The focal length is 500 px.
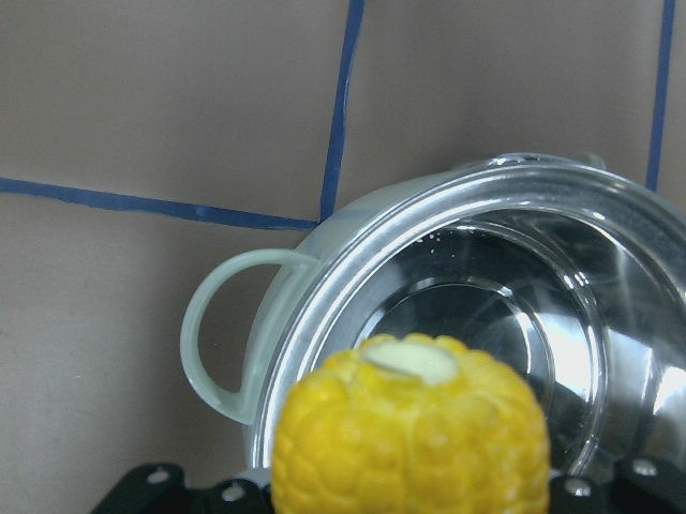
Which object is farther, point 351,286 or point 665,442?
point 665,442

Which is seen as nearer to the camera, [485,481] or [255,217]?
[485,481]

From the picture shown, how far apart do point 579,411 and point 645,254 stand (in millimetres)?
122

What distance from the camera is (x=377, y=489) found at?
3.36 inches

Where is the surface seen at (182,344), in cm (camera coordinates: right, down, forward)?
(-6.4, 3.3, 19.5)

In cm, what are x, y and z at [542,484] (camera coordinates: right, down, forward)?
(4.2, 4.8, 10.6)

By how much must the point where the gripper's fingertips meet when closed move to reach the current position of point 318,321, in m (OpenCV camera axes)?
(-0.023, -0.033, 0.035)

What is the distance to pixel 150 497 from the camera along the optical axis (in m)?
0.105

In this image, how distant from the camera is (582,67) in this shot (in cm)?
36.1

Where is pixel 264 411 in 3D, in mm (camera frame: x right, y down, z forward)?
(-31, 59, 191)

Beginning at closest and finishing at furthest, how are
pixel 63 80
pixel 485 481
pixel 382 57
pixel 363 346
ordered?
pixel 485 481 < pixel 363 346 < pixel 63 80 < pixel 382 57

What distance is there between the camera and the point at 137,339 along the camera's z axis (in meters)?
0.309

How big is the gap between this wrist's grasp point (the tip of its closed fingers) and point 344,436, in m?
0.077

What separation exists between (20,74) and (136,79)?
0.214 ft

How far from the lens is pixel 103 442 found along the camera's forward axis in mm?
307

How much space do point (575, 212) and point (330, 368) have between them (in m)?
0.169

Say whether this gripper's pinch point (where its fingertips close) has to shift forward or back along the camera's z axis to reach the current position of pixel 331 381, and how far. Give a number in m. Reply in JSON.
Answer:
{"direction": "back", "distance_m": 0.061}

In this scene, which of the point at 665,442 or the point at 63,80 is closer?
the point at 665,442

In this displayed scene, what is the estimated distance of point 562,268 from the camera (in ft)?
0.964

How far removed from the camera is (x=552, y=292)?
12.10 inches

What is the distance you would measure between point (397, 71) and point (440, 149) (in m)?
0.060

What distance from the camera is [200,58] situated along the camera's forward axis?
0.311 metres

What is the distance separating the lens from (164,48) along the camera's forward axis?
30.7 cm

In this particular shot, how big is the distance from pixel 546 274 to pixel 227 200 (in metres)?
0.203

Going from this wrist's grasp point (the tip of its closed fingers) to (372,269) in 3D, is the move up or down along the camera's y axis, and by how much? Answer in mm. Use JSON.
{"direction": "up", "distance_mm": 53}

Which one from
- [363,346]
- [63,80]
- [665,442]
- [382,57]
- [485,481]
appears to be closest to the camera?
[485,481]

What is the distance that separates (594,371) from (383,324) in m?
0.136
